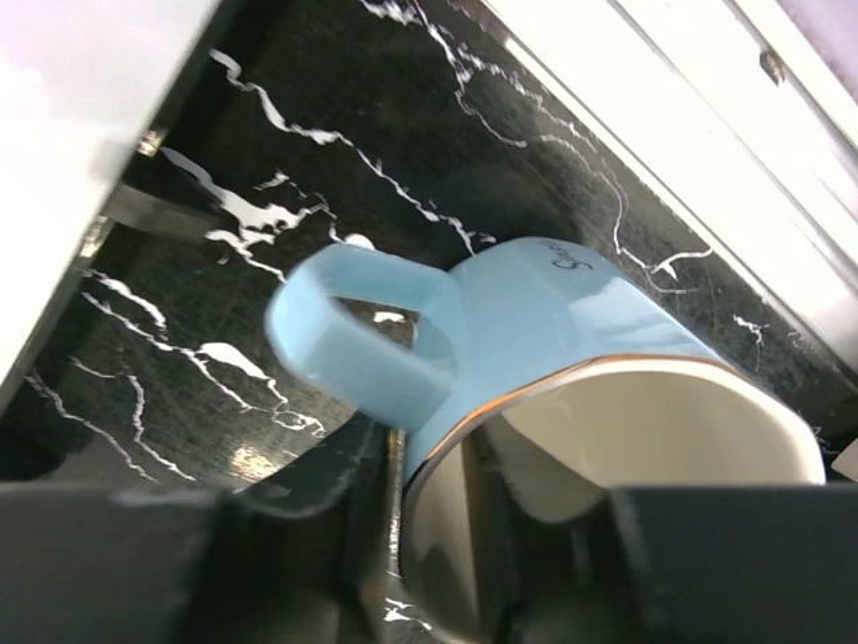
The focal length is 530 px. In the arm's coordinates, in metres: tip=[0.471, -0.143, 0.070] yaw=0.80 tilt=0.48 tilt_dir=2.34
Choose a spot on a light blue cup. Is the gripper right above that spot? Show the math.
Light blue cup: pixel (531, 309)
Spot straight below the gripper: (428, 396)
Error right in the picture ≈ 0.024 m
Error up in the picture ≈ 0.033 m
Picture right, in the arm's axes = (cos(yaw), sin(yaw)) = (cos(0.80), sin(0.80)) = (0.697, 0.717)
Picture up, in the arm's axes = (-sin(yaw), cos(yaw)) = (-0.717, 0.697)
Move = error right × picture right + error up × picture up = 0.024 × (0.697, 0.717) + 0.033 × (-0.717, 0.697) = (-0.007, 0.040) m
Goal = tip + move = (0.471, -0.143) + (-0.007, 0.040) = (0.464, -0.103) m
Length of the move = √((-0.007)² + 0.040²) = 0.041 m
Lined up (within 0.02 m)? 0.041 ≥ 0.02, so no
